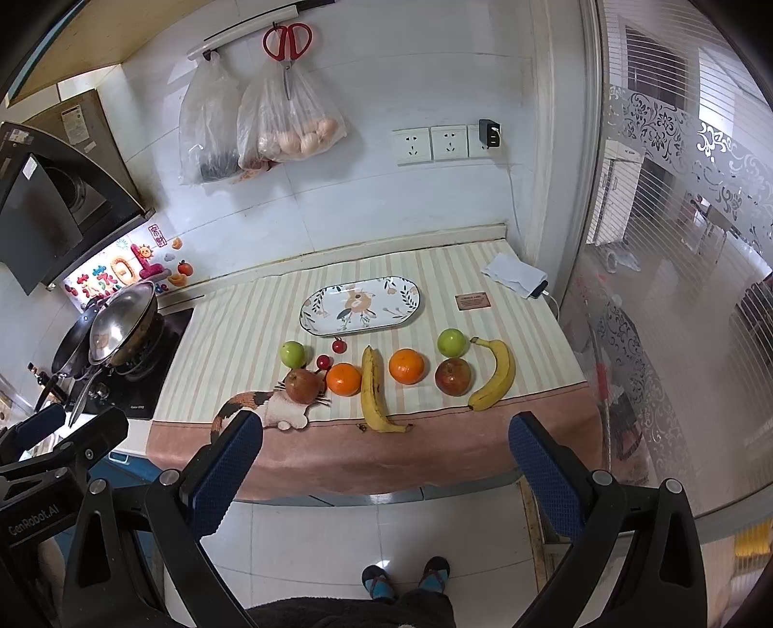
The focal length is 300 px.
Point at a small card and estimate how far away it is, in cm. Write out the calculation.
Location: (472, 301)
Endpoints: (456, 303), (489, 299)
Span in pixels = sqrt((489 - 456)^2 + (303 - 299)^2) = 33 px
Actual span ≈ 7.7 cm
Depth = focal length * actual span / span in pixels = 300 * 7.7 / 33 = 70.0 cm
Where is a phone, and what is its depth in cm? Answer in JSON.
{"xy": [541, 288], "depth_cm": 64.2}
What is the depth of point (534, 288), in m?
0.632
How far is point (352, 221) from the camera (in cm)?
76.3
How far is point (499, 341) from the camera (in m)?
0.549
